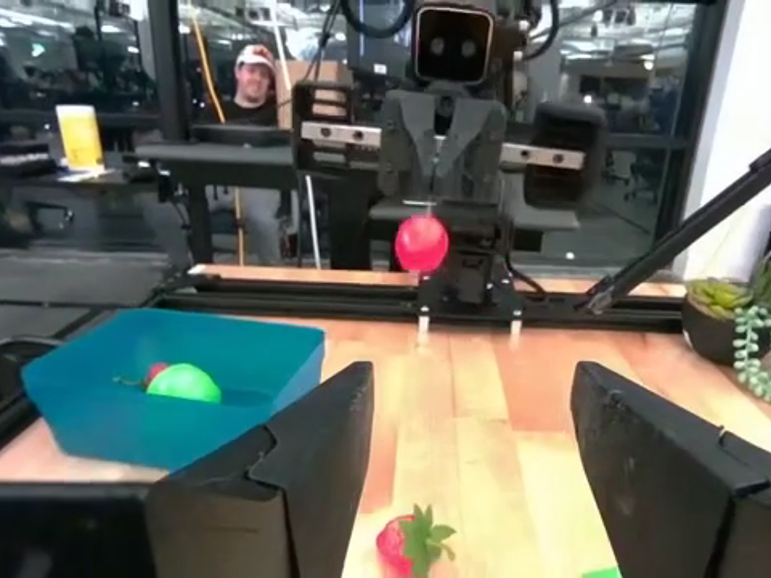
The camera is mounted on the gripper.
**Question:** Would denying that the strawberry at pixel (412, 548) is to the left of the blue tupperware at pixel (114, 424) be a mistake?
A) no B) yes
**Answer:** A)

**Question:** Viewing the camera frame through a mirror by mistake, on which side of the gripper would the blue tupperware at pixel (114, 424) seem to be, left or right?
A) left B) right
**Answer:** B)

